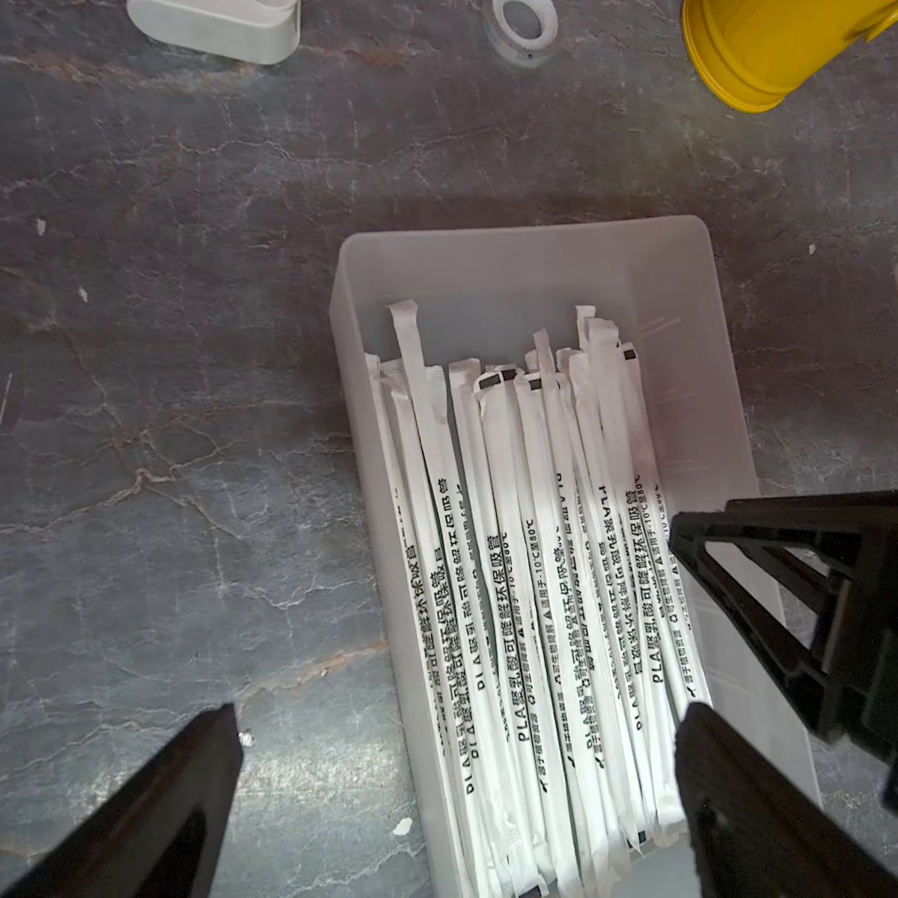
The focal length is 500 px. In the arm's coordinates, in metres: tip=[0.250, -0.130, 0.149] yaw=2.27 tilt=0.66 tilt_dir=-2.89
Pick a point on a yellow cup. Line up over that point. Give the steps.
Yellow cup: at (760, 45)
Going straight down, the gripper lands at: (353, 599)
Error right in the image ~ 0.221 m
Error up in the image ~ 0.288 m
Image right, in the arm's axes = (cos(yaw), sin(yaw)) = (cos(2.27), sin(2.27)) = (-0.644, 0.765)
Image up, in the arm's axes = (-sin(yaw), cos(yaw)) = (-0.765, -0.644)
Move = error right * image right + error up * image up = 0.221 * (-0.644, 0.765) + 0.288 * (-0.765, -0.644) = (-0.363, -0.016) m
Goal = tip + move = (0.250, -0.130) + (-0.363, -0.016) = (-0.113, -0.146) m
Length of the move = sqrt((-0.363)**2 + (-0.016)**2) = 0.363 m
Lined up to begin with (within 0.02 m)? 0.363 >= 0.02, so no
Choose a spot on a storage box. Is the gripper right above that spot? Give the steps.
Storage box: at (495, 285)
Going straight down, the gripper lands at: (353, 599)
Error right in the image ~ 0.067 m
Error up in the image ~ 0.143 m
Image right, in the arm's axes = (cos(yaw), sin(yaw)) = (cos(2.27), sin(2.27)) = (-0.644, 0.765)
Image up, in the arm's axes = (-sin(yaw), cos(yaw)) = (-0.765, -0.644)
Move = error right * image right + error up * image up = 0.067 * (-0.644, 0.765) + 0.143 * (-0.765, -0.644) = (-0.153, -0.041) m
Goal = tip + move = (0.250, -0.130) + (-0.153, -0.041) = (0.097, -0.171) m
Length of the move = sqrt((-0.153)**2 + (-0.041)**2) = 0.158 m
Lined up (within 0.02 m)? 0.158 >= 0.02, so no
